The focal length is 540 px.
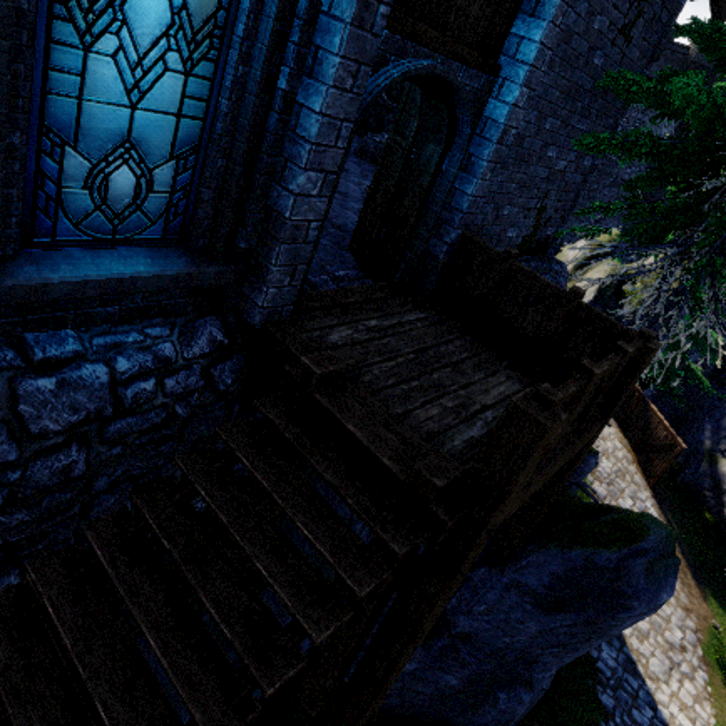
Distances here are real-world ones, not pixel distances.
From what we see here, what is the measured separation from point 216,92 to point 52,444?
119 inches

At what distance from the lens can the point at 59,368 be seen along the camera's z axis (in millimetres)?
4377

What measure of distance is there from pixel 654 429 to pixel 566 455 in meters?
16.3

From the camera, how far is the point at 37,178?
3720 millimetres

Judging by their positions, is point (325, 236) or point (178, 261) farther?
point (325, 236)

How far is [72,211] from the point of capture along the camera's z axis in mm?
4024

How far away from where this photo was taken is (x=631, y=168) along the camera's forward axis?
1265 inches

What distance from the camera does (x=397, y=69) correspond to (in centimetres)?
494

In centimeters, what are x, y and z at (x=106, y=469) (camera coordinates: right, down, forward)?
(-220, 89, 489)

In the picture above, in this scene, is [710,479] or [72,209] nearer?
[72,209]

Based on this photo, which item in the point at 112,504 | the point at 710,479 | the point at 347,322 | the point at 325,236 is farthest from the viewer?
the point at 710,479

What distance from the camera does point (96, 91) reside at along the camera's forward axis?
11.8 feet

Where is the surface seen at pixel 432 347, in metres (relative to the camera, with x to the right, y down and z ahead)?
(0.86, -0.22, 6.50)

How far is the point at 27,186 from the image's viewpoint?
3.71 meters

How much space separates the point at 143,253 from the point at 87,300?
0.57 metres

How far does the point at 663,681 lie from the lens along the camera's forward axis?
45.2 feet

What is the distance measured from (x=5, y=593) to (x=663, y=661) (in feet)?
51.2

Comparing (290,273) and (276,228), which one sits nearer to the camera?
(276,228)

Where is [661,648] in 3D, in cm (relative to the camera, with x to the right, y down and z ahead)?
(790, 742, 1441)

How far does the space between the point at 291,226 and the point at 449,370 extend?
2.46 metres

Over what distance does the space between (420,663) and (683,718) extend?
8.87 metres

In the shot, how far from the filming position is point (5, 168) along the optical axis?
3.48m

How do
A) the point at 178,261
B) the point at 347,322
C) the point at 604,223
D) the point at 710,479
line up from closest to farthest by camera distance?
the point at 178,261
the point at 347,322
the point at 710,479
the point at 604,223
